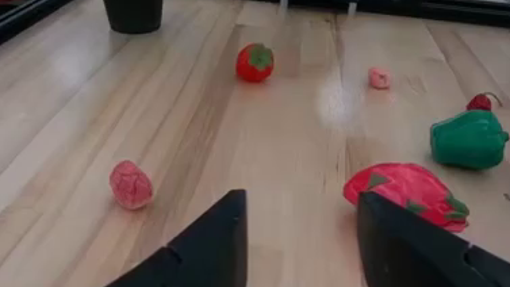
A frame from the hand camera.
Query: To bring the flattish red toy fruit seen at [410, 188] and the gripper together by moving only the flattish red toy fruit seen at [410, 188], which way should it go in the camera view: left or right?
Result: left
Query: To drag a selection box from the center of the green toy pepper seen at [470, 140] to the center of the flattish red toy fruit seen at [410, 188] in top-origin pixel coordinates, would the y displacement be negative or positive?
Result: positive
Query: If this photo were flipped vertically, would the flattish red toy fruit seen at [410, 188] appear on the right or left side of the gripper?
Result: right
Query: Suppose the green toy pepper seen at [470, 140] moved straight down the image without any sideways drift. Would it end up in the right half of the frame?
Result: yes
